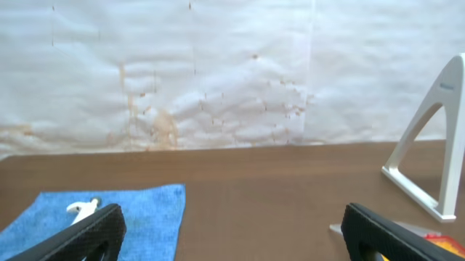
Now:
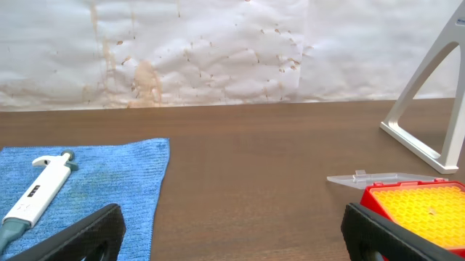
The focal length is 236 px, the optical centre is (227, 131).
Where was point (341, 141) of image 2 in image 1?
[344, 186]
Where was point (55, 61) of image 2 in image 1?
[86, 111]
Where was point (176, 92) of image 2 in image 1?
[191, 136]
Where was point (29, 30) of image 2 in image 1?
[67, 87]
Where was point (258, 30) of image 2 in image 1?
[265, 82]
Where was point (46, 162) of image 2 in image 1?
[77, 208]
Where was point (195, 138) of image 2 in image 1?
[208, 183]
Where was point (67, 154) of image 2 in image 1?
[96, 200]
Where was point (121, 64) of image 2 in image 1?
[143, 113]
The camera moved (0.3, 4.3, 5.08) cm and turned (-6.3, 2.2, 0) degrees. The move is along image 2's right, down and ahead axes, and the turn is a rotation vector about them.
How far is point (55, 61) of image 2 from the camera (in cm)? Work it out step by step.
Same point in image 1: (86, 111)
Lens distortion: small
Corrected for the turn = (86, 111) rotated by (6.3, -2.2, 0) degrees = (71, 84)
Parallax in y = 84 − 61 = 23 px
Pixels from centre = 84 − 131 = -47 px
Depth = (focal length × move down − pixels from centre × move ahead) / parallax = (236 × 4.3 − (-47) × 5.08) / 23 = (1014.8 − (-238.76)) / 23 = 1253.56 / 23 = 54.5 cm
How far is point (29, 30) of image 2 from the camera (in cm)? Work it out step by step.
Same point in image 1: (67, 87)
Lens distortion: small
Corrected for the turn = (67, 87) rotated by (6.3, -2.2, 0) degrees = (49, 58)
Parallax in y = 58 − 30 = 28 px
Pixels from centre = 58 − 131 = -73 px
Depth = (focal length × move down − pixels from centre × move ahead) / parallax = (236 × 4.3 − (-73) × 5.08) / 28 = (1014.8 − (-370.84)) / 28 = 1385.64 / 28 = 49.5 cm
